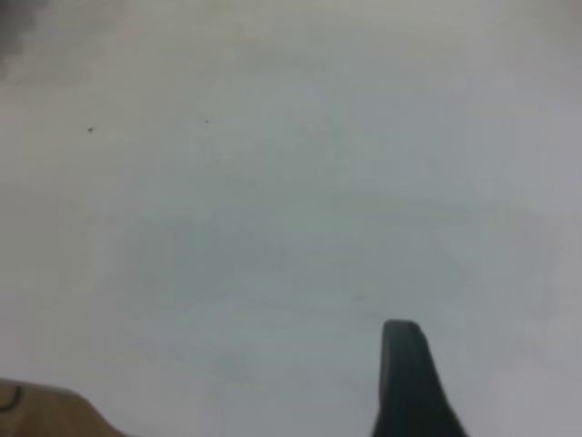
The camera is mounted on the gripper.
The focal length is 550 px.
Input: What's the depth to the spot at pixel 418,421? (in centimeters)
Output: Roughly 8.6 centimeters.
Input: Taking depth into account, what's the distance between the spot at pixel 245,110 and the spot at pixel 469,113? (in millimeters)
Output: Best guess: 225 millimeters.
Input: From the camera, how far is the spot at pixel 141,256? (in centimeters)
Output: The depth is 47.9 centimeters.
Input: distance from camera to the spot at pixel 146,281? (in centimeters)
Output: 46.8 centimeters or so.
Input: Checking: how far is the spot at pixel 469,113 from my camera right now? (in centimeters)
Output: It's roughly 55.9 centimeters from the lens.
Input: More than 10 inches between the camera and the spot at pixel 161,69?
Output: Yes.
